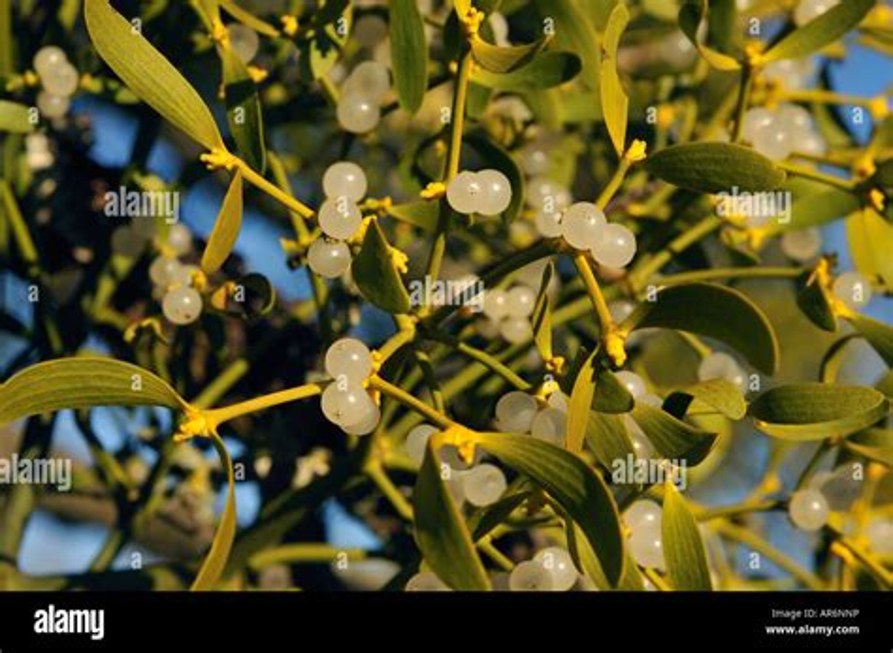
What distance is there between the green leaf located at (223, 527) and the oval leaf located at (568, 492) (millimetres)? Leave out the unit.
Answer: 90
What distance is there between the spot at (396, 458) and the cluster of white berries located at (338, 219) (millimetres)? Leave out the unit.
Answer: 152
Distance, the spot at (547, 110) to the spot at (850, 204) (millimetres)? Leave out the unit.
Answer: 101
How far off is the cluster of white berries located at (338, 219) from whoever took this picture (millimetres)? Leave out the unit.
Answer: 506
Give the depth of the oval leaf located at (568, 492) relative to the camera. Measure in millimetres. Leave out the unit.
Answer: 468
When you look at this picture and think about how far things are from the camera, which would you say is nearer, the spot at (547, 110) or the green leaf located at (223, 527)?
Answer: green leaf located at (223, 527)
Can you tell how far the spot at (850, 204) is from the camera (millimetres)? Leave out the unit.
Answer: 599
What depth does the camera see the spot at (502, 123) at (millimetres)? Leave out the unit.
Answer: 681
